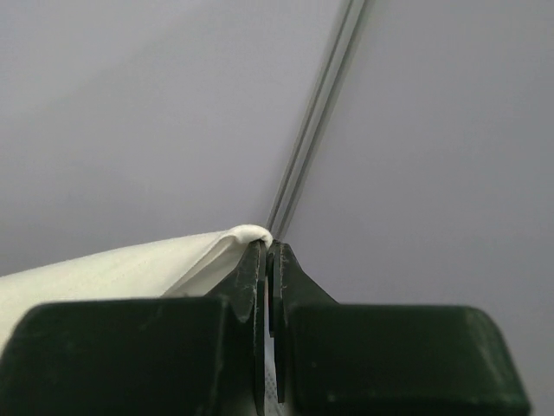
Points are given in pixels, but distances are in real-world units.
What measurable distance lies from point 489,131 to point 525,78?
5.9cm

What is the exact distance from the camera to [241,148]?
554 millimetres

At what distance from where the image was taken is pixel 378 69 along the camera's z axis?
48.2 centimetres

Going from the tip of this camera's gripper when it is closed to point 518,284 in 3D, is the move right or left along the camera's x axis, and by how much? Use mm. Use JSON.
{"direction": "right", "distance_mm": 253}

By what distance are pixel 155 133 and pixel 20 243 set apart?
24.7cm

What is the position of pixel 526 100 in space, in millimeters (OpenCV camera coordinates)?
(256, -110, 345)

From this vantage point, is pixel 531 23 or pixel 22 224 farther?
pixel 22 224

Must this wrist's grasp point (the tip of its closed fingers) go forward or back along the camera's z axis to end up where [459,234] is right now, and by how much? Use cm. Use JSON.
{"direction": "forward", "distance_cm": 24.7}

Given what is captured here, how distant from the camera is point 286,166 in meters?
0.616

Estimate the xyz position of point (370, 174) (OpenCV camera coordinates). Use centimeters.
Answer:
(13.6, -4.8, 49.7)

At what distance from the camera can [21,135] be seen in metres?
0.405

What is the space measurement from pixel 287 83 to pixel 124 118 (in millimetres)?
244

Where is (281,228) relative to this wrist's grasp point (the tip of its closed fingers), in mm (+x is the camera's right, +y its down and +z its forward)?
(10, 22, 512)

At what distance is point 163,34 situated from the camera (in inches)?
16.28

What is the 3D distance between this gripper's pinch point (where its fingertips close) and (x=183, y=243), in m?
0.044

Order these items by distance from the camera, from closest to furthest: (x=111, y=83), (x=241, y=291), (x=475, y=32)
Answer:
(x=241, y=291), (x=475, y=32), (x=111, y=83)

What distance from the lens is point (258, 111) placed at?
531mm

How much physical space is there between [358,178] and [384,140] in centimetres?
6.9

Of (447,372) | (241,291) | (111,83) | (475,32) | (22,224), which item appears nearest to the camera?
(447,372)

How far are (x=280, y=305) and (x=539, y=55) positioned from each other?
409 mm

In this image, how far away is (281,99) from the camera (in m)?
0.536

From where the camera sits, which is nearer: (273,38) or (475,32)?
(475,32)

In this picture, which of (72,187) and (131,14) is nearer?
(131,14)

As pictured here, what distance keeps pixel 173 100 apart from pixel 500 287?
0.460 m

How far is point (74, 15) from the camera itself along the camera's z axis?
1.203 feet

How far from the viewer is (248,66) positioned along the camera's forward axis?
483 millimetres

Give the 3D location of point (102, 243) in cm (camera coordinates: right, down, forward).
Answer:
(-27.9, 5.8, 53.5)
